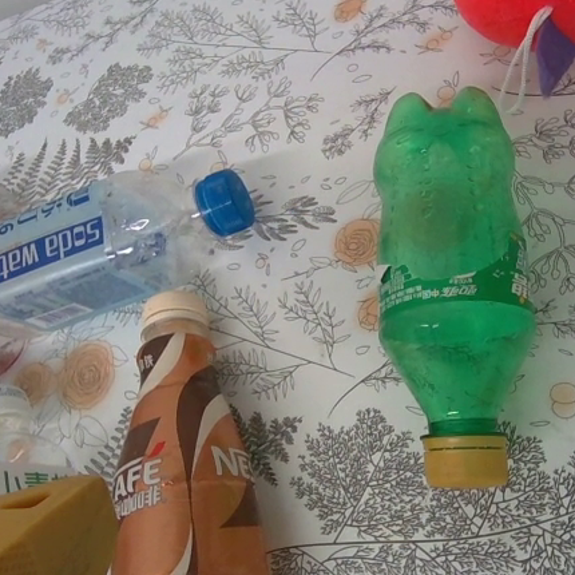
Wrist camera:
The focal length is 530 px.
[request] Pulling the brown coffee bottle at pixel (189,498) to centre it in the picture: is the leading edge its right or left side?
[reply] right
[request] If I put my fingers on the right side of the brown coffee bottle at pixel (189,498), from the camera's view, are they between the brown coffee bottle at pixel (189,498) and the red plush toy at pixel (556,15)?
[reply] yes
[request] Nudging the red plush toy at pixel (556,15) sideways with fingers on its right side in the camera's view: away from the gripper or toward the gripper?
[reply] toward the gripper
